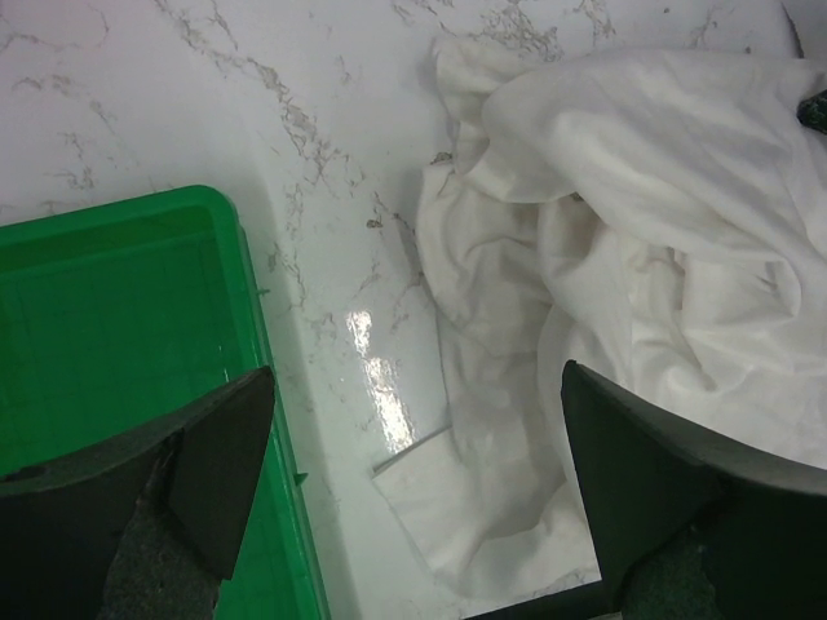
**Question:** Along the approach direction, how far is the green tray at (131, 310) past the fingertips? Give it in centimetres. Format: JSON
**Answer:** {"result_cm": 13.7}

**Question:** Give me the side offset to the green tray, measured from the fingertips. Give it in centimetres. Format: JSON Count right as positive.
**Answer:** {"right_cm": -19.4}

